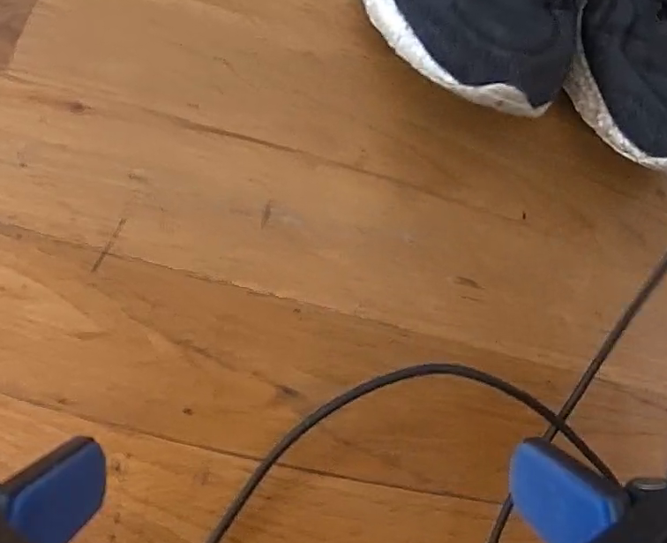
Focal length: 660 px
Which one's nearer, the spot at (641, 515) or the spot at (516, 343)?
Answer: the spot at (641, 515)
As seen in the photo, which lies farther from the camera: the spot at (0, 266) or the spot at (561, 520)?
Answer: the spot at (0, 266)
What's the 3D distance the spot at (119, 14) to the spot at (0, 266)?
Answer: 12.4 cm
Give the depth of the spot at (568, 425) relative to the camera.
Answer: 28.7 cm
